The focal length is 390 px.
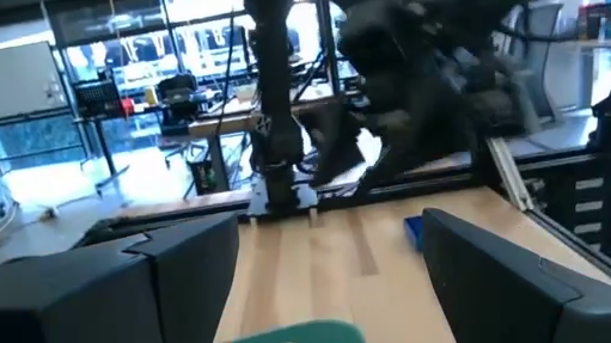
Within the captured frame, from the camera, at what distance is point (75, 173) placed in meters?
4.053

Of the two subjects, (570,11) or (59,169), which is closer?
(570,11)

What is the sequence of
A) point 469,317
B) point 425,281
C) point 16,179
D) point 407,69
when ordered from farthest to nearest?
point 16,179 > point 425,281 > point 407,69 > point 469,317

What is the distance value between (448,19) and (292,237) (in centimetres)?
40.9

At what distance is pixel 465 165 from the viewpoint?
74.2 cm

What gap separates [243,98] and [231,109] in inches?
9.80

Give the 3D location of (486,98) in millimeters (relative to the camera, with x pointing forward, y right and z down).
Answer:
(251, 116, -47)

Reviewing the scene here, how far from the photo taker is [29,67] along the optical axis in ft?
12.122

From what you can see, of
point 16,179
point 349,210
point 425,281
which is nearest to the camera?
point 425,281

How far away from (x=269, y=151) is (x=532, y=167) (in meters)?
0.461

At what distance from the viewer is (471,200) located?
651mm

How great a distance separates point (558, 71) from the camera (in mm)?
3379

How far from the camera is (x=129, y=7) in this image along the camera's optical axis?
13.448ft

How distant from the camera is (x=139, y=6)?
410.6cm

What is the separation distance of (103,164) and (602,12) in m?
4.834

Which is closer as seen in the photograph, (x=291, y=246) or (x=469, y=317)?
(x=469, y=317)

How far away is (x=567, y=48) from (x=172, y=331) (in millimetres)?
4121

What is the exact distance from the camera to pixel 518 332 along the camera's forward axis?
69 mm

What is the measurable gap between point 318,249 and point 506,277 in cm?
51.2

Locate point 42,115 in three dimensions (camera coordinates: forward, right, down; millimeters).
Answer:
(3875, -2728, -581)

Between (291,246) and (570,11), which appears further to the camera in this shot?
(570,11)

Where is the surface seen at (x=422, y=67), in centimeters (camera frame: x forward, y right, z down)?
(28.9, 8.7, -7.8)

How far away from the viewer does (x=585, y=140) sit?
0.747m
